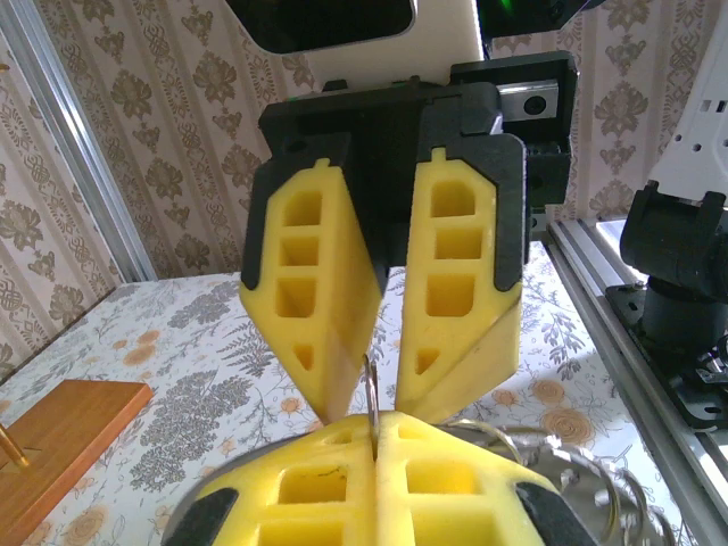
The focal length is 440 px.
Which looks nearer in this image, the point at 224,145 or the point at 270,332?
the point at 270,332

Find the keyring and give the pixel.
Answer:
[369,381]

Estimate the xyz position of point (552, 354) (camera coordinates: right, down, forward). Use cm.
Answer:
(18.0, 7.9, 43.1)

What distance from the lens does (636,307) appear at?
0.459m

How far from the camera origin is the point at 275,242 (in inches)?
4.49

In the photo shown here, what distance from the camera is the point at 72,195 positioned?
70.9cm

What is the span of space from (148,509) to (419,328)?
1.204 ft

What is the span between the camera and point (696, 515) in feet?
0.920

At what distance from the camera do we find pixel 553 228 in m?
0.672

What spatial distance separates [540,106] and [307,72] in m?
0.561

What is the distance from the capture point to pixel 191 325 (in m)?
0.605

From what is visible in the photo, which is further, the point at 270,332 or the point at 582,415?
the point at 582,415

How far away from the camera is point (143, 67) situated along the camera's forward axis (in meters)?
0.651

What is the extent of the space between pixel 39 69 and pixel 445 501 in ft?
2.715

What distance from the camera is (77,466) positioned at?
1.299ft

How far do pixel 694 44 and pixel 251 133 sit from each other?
60.4cm

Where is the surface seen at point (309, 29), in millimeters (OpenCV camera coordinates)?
(-16, -66, 118)

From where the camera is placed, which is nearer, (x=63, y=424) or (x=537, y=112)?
(x=537, y=112)
